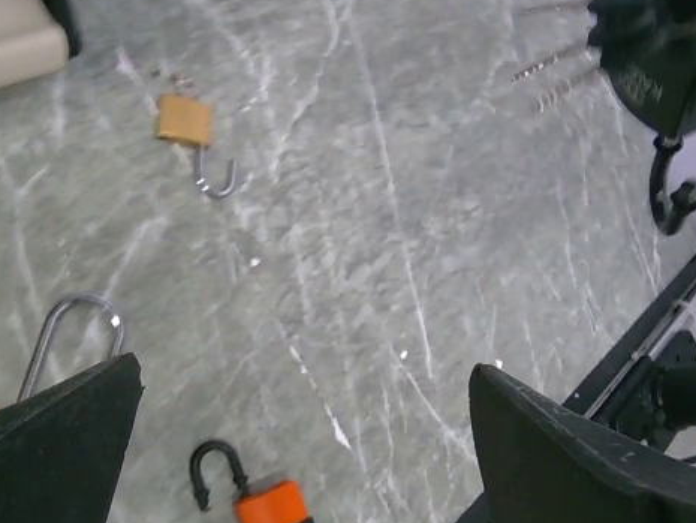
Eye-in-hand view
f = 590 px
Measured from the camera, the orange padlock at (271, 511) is 35.2 cm away.
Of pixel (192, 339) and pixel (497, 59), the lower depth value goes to pixel (192, 339).
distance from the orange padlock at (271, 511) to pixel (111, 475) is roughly 24.9 cm
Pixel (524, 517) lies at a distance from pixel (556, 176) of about 59.1 cm.
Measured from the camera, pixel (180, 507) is 34.5 cm away.
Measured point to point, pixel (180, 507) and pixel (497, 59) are 54.0 cm apart.
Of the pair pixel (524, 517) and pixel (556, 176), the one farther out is pixel (556, 176).
